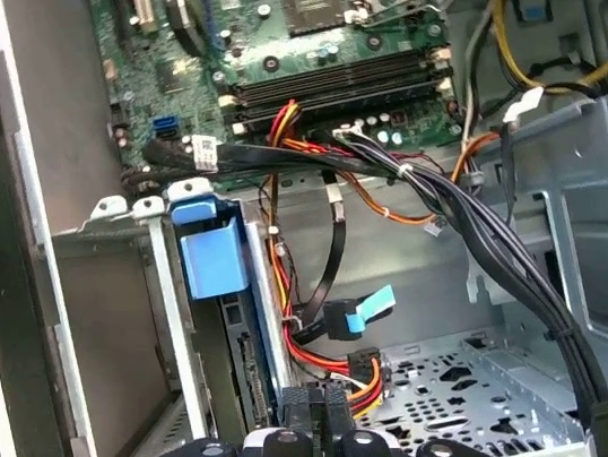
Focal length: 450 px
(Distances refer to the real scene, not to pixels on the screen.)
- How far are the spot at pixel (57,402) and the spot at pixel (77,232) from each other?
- 6.7 cm
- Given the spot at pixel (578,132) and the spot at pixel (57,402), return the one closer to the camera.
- the spot at pixel (57,402)
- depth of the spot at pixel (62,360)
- 16.9 cm
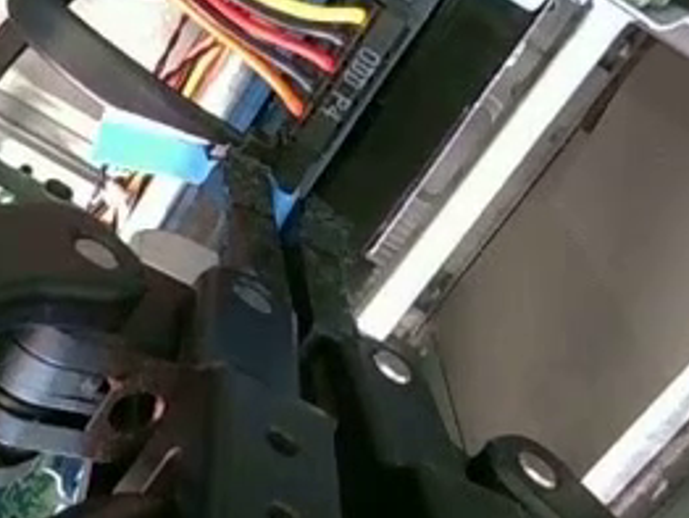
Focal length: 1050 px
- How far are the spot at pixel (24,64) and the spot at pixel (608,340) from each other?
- 18.1 cm
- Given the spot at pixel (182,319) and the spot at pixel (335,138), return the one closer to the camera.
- the spot at pixel (182,319)
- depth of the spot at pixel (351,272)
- 16.5 cm
